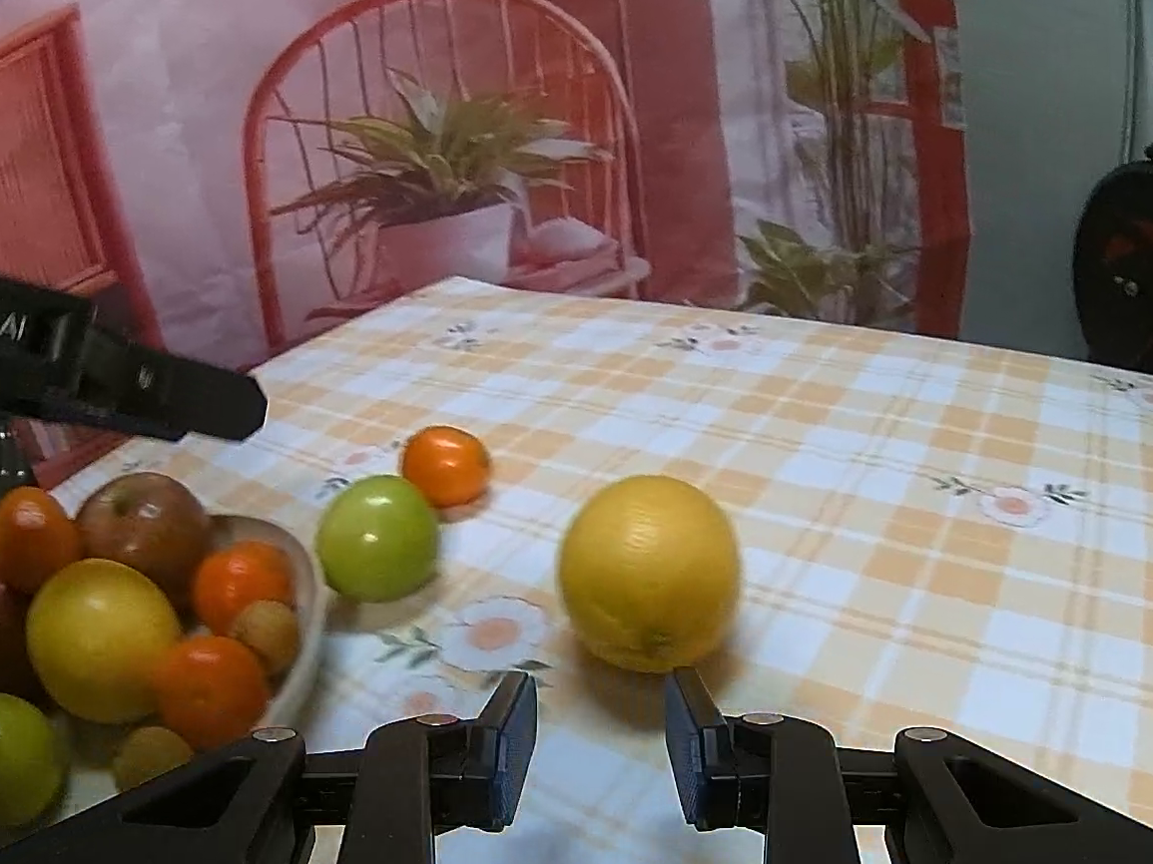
Jaw opening for the large yellow citrus?
Answer:
Approximately 2.1 in
Checking: how far is the green apple at [376, 534] from the table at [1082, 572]?
Answer:
Approximately 10.0 in
Checking: how far is the green apple from my camera right now?
Answer:
Approximately 10.0 in
